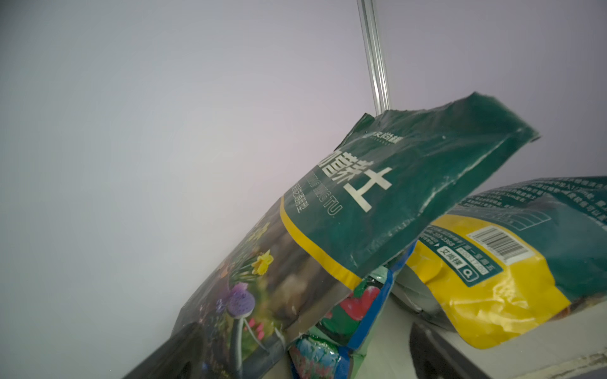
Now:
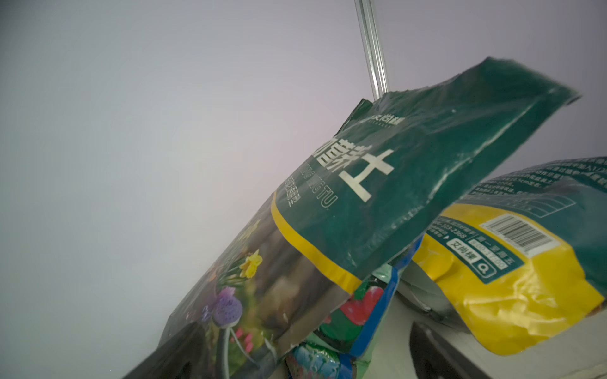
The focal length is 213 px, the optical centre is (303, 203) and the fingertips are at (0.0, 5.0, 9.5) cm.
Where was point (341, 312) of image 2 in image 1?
[341, 308]
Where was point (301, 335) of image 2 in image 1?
[308, 324]
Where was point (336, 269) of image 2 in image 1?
[340, 269]
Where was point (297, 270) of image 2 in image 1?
[305, 269]
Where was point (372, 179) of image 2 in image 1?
[372, 193]
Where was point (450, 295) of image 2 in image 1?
[438, 296]
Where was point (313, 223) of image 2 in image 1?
[321, 228]
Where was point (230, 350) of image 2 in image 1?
[244, 338]
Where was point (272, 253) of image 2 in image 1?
[282, 253]
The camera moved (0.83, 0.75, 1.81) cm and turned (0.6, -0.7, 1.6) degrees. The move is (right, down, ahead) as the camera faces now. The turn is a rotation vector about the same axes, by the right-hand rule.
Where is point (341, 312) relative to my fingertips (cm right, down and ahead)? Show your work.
Match in image 1: (341, 308)
Lens distortion: small
With the camera's turn undone = (341, 308) rotated by (-0.6, 0.7, -1.6) degrees = (347, 310)
Shift in x = 347 - 341 = 6 px, too small to triangulate
Depth ~ 16.5 cm
Right of the camera ~ 2.9 cm
Down from the camera ~ 7.8 cm
Offset = (right, down, depth) - fingertips = (2.9, 7.8, 16.5) - (0.0, 5.0, 9.5) = (2.9, 2.8, 7.0) cm
Would closing now pinch that exact spot? no
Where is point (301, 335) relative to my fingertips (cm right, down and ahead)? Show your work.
Match in image 1: (308, 324)
Lens distortion: small
With the camera's turn undone = (308, 324) rotated by (-0.6, 0.7, -1.6) degrees = (314, 327)
Shift in x = 314 - 301 = 13 px
Pixels from centre = 314 - 303 = 11 px
Depth = (focal length * move right - pixels from centre * move ahead) / shift = (213 * 0.83 - 11 * 1.81) / 13 = (176.79 - 19.91) / 13 = 156.88 / 13 = 12.1 cm
Right of the camera ~ -0.1 cm
Down from the camera ~ 6.9 cm
Offset = (right, down, depth) - fingertips = (-0.1, 6.9, 12.1) - (0.0, 5.0, 9.5) = (-0.1, 1.9, 2.6) cm
Would closing now pinch that exact spot? no
